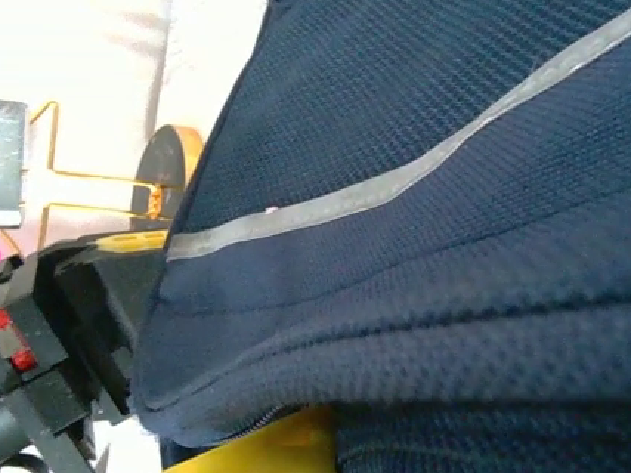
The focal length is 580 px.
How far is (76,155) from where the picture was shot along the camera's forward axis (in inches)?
27.70

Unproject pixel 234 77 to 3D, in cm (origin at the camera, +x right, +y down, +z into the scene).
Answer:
(-7.0, -13.9, 50.8)

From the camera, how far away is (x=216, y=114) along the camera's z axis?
532 mm

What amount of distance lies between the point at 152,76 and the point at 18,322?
2.020 feet

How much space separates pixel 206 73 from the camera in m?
0.563

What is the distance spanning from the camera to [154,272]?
21.2cm

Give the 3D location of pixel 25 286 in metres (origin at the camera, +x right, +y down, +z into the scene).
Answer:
(-0.095, 0.016, 0.197)

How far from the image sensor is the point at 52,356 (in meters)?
0.192

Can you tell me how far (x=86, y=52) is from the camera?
697 mm

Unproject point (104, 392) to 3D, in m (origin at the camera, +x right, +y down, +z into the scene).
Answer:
(-0.076, 0.056, 0.216)

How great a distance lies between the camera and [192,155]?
0.538m

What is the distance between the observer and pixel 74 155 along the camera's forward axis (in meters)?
0.702

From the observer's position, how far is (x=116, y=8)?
27.96 inches
